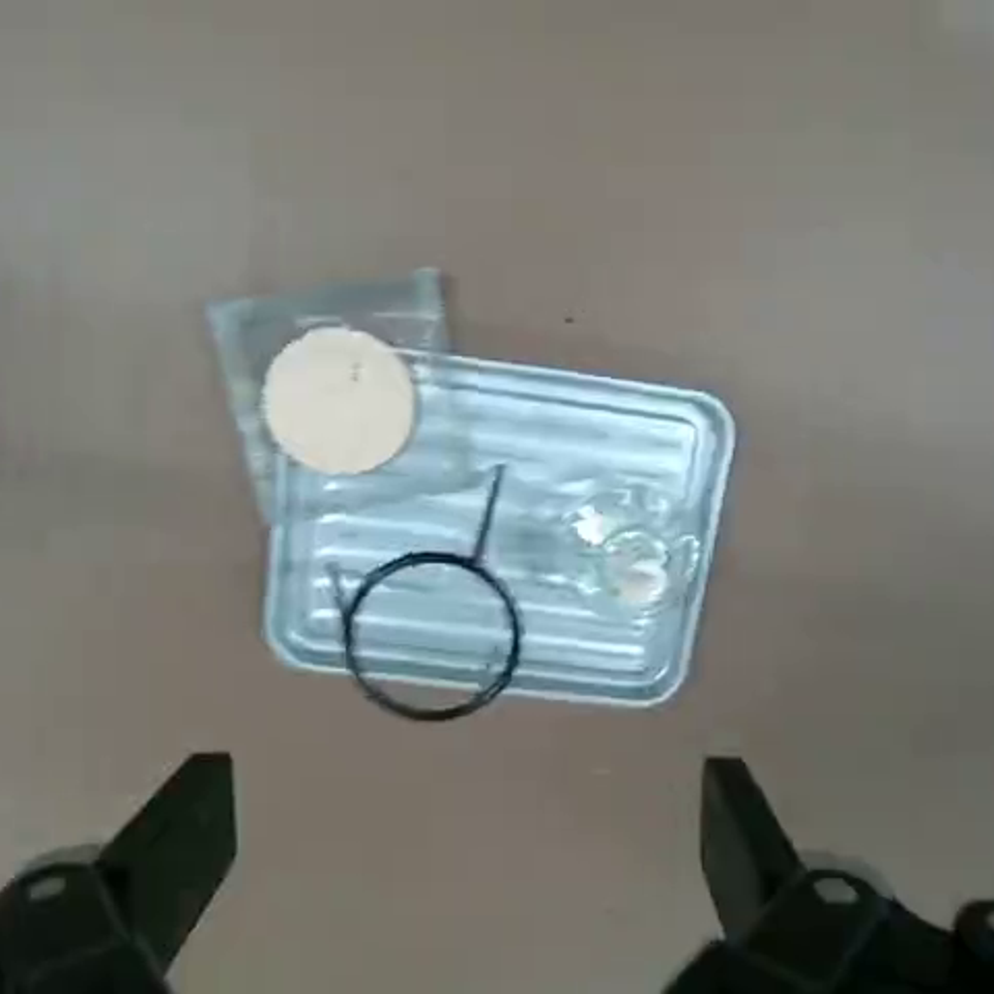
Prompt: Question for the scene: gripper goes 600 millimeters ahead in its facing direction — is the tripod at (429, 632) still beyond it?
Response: No

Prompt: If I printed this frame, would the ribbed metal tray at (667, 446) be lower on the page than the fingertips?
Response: No

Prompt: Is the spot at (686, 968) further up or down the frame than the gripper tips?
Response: Down

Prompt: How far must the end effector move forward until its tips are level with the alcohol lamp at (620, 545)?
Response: 336 millimeters

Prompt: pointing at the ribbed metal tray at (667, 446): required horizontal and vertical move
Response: Right 93 millimeters; up 46 millimeters

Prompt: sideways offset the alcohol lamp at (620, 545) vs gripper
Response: Right 66 millimeters

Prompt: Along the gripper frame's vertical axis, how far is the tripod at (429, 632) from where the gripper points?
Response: Down 69 millimeters

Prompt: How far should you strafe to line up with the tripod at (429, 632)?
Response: Left 50 millimeters

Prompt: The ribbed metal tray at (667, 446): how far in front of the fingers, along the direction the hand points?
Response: 332 millimeters

